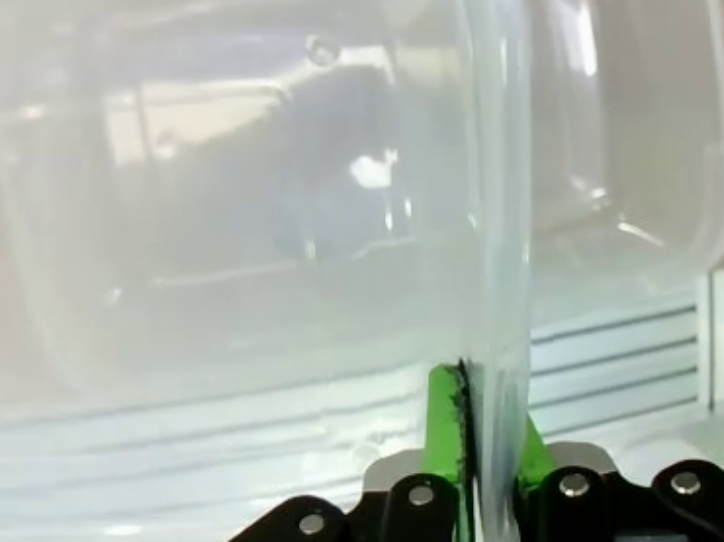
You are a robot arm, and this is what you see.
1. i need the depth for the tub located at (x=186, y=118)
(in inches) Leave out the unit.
13.4
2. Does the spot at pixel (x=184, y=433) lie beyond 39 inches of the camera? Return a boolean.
false
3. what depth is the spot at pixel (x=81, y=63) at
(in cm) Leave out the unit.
32.9
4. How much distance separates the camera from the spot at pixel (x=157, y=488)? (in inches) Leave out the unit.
16.8
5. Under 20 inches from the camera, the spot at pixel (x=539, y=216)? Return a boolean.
true
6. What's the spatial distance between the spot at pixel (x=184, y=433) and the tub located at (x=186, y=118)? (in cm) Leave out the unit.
18.7
